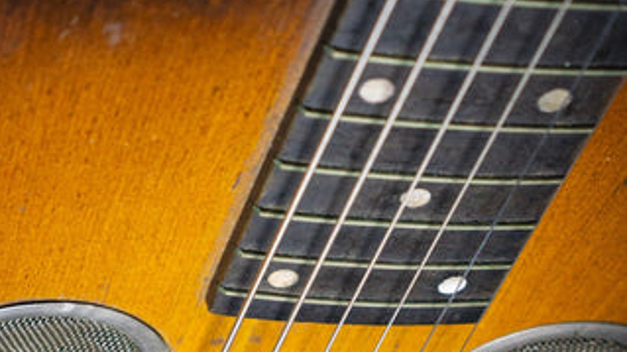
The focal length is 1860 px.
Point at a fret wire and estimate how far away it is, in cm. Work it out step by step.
Pixel: (458, 124)
Opposite edges: (301, 117), (592, 128)
Size in pixels = √((592 - 301)² + (128 - 117)²) = 291 px
True size ≈ 5.4 cm
Distance from the camera = focal length × true size / size in pixels = 1860 × 5.4 / 291 = 34.5 cm
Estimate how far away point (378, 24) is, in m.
0.327
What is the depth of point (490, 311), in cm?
39.5
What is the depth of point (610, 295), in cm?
39.5
